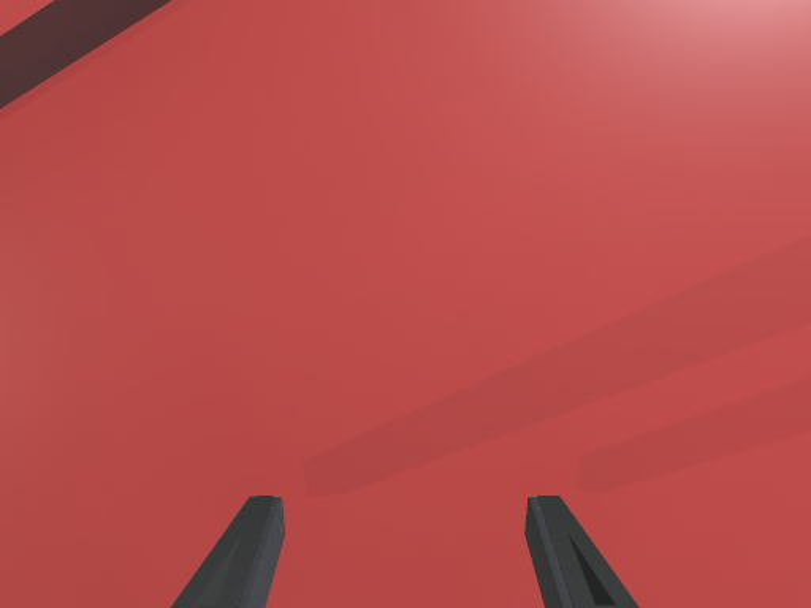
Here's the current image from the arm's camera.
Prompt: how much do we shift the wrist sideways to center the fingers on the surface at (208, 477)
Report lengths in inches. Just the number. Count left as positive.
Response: 1.5

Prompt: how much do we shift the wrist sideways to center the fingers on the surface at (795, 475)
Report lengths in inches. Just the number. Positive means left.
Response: -3.0

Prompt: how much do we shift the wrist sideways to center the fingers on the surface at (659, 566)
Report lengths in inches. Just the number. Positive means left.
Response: -2.1

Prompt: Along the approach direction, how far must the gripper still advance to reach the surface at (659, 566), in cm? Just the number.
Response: 0.7

